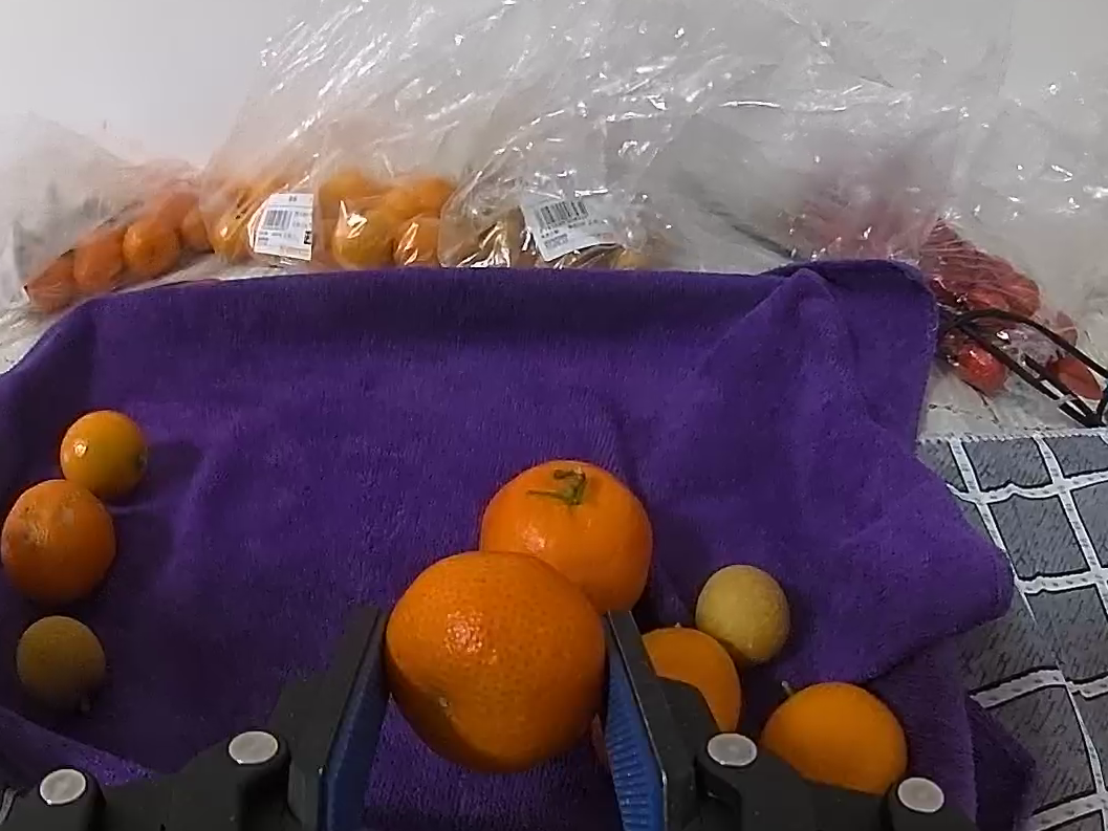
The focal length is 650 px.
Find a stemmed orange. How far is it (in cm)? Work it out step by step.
Pixel: (570, 529)
Opposite edges: (500, 488), (651, 566)
Span in pixels = √((651 − 500)² + (566 − 488)²) = 170 px
Physical span ≈ 4.1 cm
Depth = focal length × physical span ÷ span in pixels = 650 × 4.1 ÷ 170 = 15.7 cm
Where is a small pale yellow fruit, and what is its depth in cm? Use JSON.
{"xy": [743, 613], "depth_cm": 13.8}
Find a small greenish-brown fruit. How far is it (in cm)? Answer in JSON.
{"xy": [62, 660], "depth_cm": 14.2}
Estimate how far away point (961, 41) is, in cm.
15.0
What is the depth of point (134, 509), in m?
0.207
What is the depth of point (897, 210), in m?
0.221
